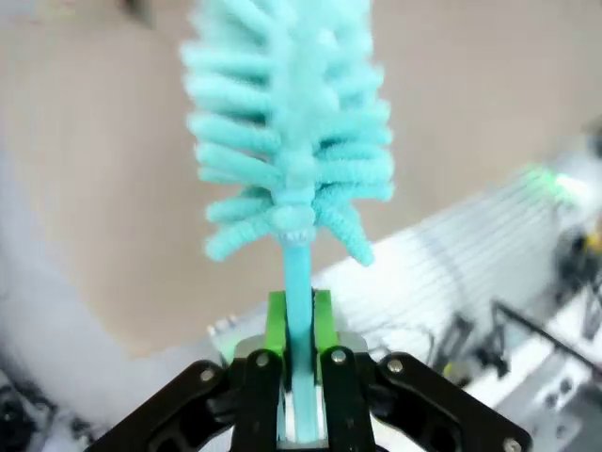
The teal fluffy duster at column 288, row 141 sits 4 in from the camera.
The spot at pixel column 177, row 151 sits 15 in from the camera.
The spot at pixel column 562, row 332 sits 29 in from the camera.
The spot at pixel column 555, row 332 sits 29 in from the camera.
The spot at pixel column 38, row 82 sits 12 in from the camera.
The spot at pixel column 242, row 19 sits 3 in from the camera.
